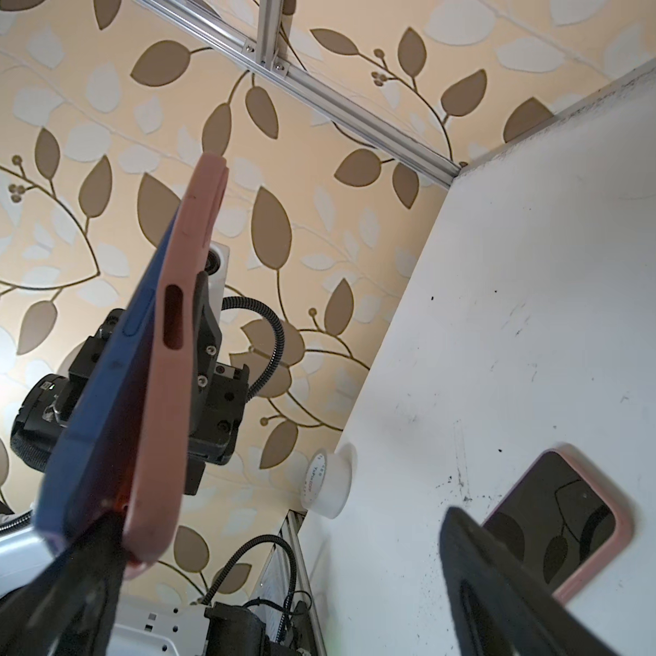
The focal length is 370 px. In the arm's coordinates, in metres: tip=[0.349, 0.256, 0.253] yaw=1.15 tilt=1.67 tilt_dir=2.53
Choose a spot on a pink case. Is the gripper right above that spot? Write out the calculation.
Pink case: pixel (165, 397)
Where the gripper would land: right of the picture
Offset right in the picture ~ 0.017 m, ignoring height (the point only appears left of the landing spot because of the viewpoint)
Offset up in the picture ~ 0.002 m
Picture right, in the arm's axes = (cos(yaw), sin(yaw)) = (cos(1.15), sin(1.15)) = (0.408, 0.913)
Picture up, in the arm's axes = (-sin(yaw), cos(yaw)) = (-0.913, 0.408)
Move = offset right * picture right + offset up * picture up = 0.017 * (0.408, 0.913) + 0.002 * (-0.913, 0.408) = (0.005, 0.016) m
Goal = tip + move = (0.349, 0.256) + (0.005, 0.016) = (0.354, 0.272) m
Distance to move = sqrt(0.005**2 + 0.016**2) = 0.017 m
Lined up (within 0.02 m)? 0.017 < 0.02, so yes
